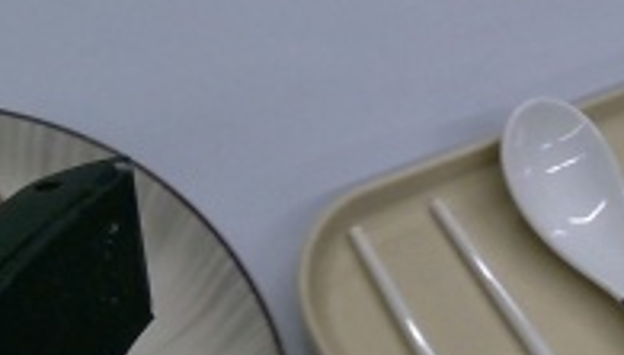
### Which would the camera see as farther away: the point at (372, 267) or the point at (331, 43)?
the point at (331, 43)

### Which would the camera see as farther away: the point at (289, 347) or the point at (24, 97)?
the point at (24, 97)

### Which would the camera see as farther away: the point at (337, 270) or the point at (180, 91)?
the point at (180, 91)

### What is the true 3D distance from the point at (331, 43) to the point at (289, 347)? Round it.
0.11 m

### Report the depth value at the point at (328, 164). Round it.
0.22 m

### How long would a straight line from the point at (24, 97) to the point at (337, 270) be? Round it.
0.11 m

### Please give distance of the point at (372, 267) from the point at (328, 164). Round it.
0.04 m

